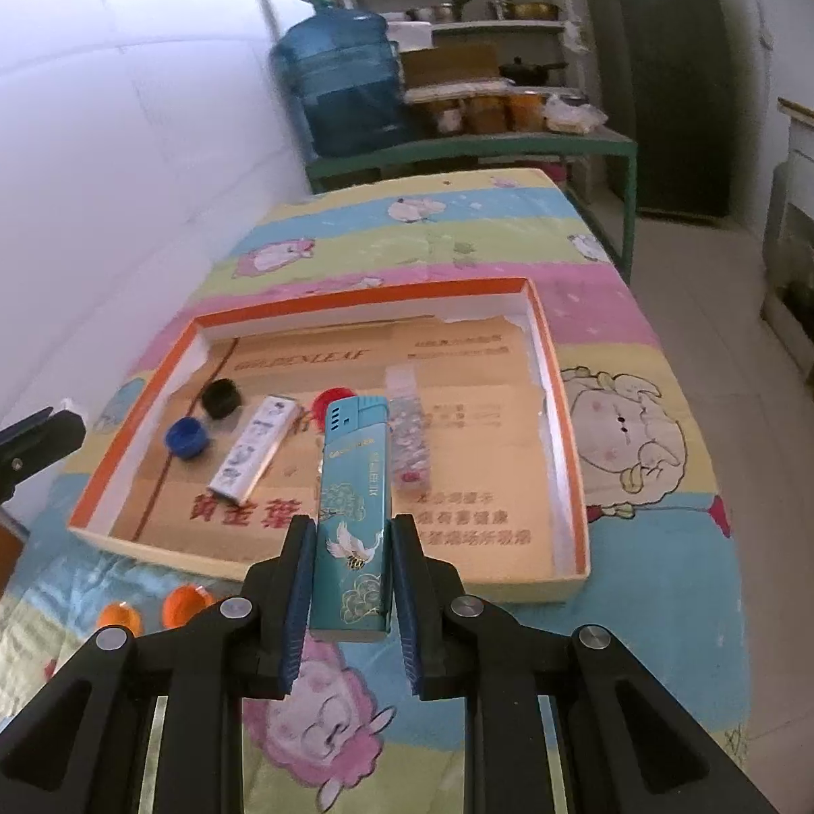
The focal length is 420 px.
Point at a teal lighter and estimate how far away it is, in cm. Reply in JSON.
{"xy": [349, 604], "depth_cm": 10.5}
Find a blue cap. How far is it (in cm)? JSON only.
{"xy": [185, 436], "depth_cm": 27.8}
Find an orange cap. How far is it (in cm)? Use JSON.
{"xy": [185, 601], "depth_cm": 19.2}
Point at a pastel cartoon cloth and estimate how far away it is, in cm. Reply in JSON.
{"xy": [349, 753], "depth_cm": 13.7}
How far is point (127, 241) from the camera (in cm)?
40.6
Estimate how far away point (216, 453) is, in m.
0.276
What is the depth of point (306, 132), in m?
0.882
